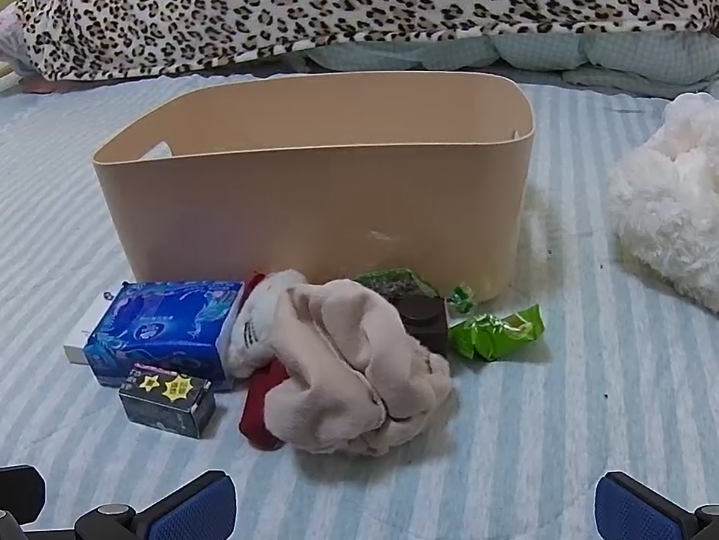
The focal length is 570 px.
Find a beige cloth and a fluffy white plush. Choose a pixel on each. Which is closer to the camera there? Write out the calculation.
Beige cloth: at (361, 390), depth ≈ 25.4 cm
Fluffy white plush: at (713, 203), depth ≈ 35.0 cm
Comparison: 25.4 < 35.0
Closer to the camera: beige cloth
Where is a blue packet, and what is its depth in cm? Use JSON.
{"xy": [168, 325], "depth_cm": 30.6}
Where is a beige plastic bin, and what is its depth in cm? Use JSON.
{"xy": [352, 172], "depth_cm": 30.1}
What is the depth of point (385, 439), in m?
0.268
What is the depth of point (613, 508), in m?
0.120
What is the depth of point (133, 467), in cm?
27.6
